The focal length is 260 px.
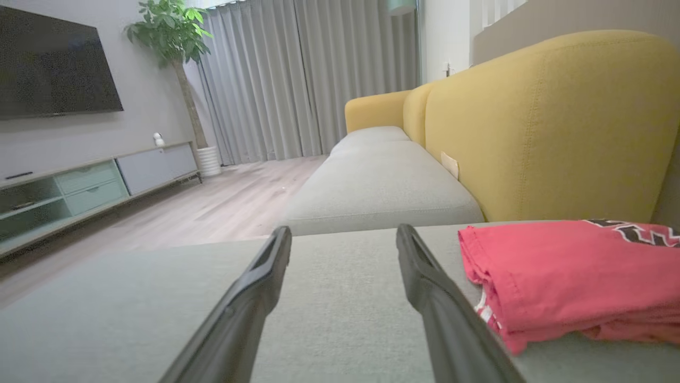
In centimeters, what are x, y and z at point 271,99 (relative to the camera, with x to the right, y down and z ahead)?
(-98.3, -162.0, 372.6)

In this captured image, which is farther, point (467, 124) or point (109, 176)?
point (109, 176)

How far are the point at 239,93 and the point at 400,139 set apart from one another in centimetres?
299.5

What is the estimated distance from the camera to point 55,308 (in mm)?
373

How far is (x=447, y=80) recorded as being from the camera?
3.977 ft

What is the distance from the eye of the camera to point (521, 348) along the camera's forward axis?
0.208 m

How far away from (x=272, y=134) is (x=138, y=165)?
1998 millimetres

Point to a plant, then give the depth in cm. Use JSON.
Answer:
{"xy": [169, 31], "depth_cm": 269.9}

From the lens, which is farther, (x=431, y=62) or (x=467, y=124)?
(x=431, y=62)

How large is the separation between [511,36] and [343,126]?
110.69 inches

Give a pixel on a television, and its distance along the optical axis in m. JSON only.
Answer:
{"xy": [53, 64], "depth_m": 1.783}

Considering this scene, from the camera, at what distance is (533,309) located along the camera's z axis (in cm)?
20.3

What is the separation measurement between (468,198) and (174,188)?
10.666ft

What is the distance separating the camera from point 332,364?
0.746ft

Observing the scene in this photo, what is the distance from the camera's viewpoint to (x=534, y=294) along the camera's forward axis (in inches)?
8.24

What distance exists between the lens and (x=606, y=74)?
43.5cm

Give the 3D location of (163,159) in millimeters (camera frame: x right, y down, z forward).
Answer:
(-1732, -515, 2532)

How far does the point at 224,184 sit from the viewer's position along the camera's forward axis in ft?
9.262

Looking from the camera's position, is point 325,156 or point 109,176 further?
point 325,156
